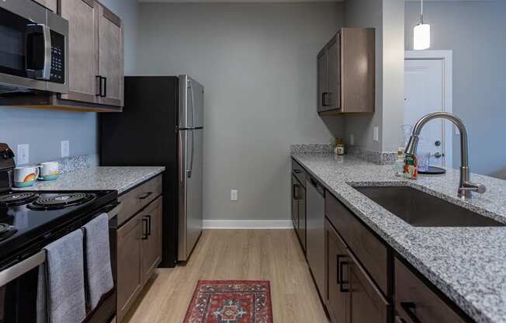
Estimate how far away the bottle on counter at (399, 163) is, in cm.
223.0
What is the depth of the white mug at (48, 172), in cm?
201.6
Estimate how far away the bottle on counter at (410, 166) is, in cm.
189.7
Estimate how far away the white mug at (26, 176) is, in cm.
180.5
